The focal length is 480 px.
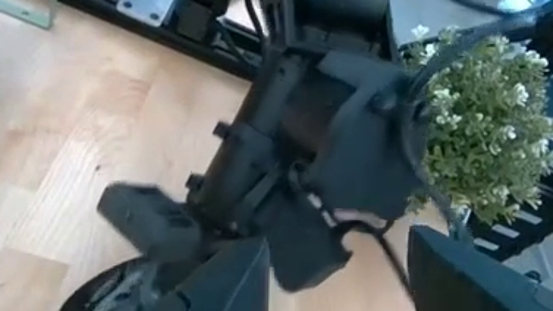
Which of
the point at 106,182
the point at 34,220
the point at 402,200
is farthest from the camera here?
the point at 106,182

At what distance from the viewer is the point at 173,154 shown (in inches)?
18.14

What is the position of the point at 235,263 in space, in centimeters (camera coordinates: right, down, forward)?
(-0.7, 2.0, 8.6)

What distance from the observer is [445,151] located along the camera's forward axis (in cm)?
38.1

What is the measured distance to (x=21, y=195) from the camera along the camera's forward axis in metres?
0.375

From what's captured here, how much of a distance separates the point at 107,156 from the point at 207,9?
20.1 centimetres

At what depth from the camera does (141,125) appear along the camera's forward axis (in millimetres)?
465

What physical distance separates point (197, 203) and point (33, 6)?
13.56 inches

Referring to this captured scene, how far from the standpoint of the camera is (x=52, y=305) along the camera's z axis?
33.6 centimetres

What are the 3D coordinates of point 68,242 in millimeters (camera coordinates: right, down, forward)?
(-160, 67, 368)

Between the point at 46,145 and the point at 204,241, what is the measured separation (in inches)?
8.56

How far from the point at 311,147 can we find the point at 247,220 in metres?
0.066

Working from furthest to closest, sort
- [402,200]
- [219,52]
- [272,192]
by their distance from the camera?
[219,52]
[272,192]
[402,200]

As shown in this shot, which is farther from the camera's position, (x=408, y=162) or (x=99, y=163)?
(x=99, y=163)

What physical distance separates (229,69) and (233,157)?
303 mm

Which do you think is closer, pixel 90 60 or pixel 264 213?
pixel 264 213

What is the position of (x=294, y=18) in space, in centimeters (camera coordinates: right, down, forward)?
(1.0, -7.5, 26.0)

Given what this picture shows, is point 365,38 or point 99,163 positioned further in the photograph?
point 99,163

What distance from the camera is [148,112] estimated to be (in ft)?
1.575

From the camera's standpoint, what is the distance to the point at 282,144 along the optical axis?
0.859 ft

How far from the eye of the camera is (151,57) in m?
0.528

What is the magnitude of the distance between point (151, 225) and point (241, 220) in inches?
2.02

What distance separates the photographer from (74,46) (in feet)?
1.613
